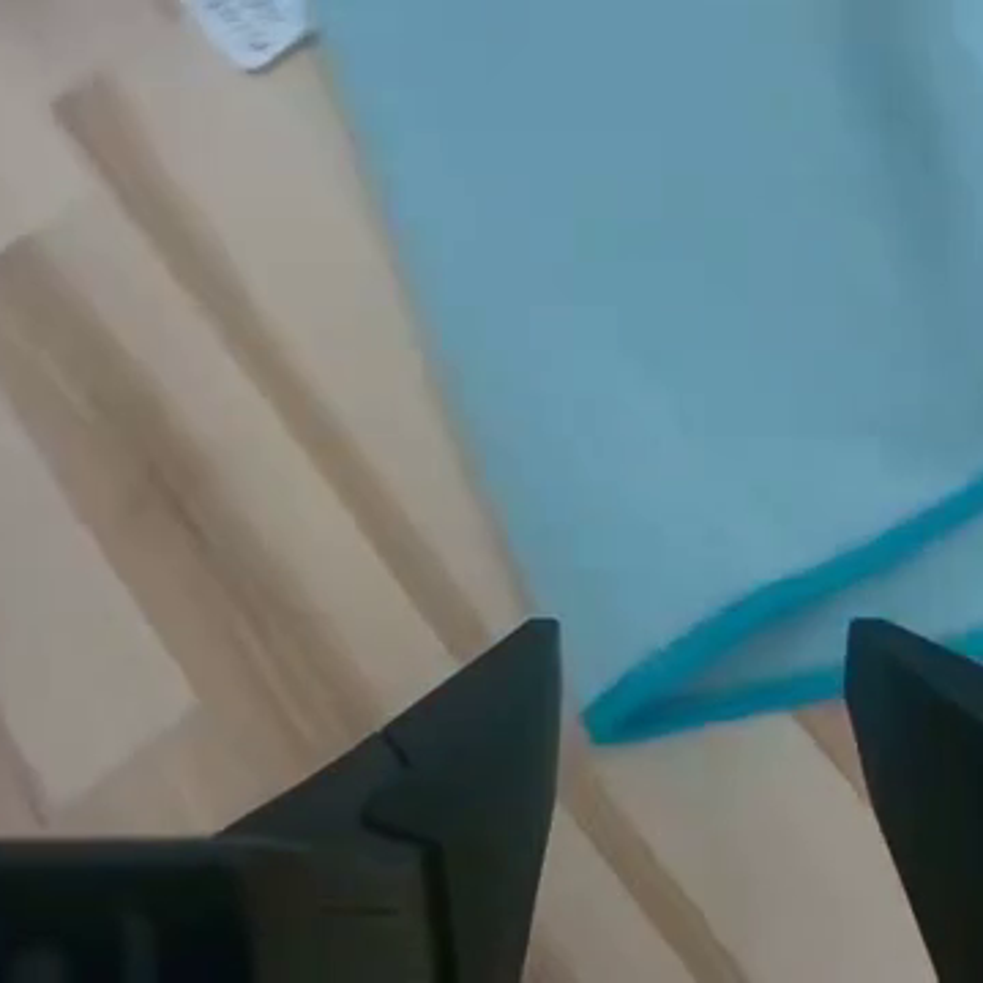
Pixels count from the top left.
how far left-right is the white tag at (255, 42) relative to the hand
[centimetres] 9.6 left
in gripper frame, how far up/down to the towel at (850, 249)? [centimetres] 3.8 up
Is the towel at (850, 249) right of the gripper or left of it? right
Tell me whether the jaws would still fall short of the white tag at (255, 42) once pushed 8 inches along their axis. No
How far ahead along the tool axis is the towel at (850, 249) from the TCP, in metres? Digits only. 0.100
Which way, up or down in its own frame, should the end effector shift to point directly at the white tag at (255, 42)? up
